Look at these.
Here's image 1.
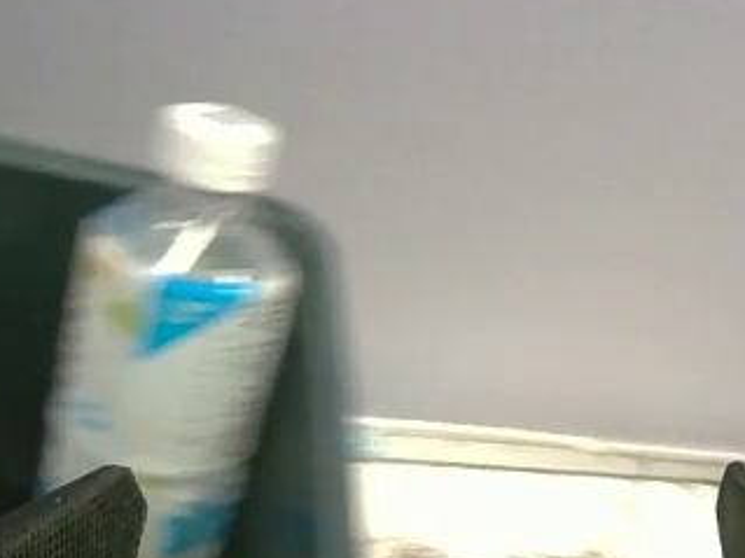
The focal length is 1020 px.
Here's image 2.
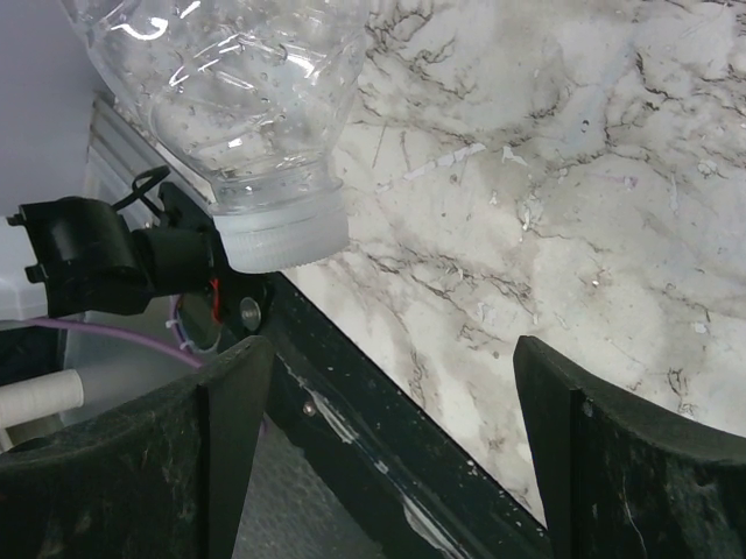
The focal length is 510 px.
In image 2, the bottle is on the left.
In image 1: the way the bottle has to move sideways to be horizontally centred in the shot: right.
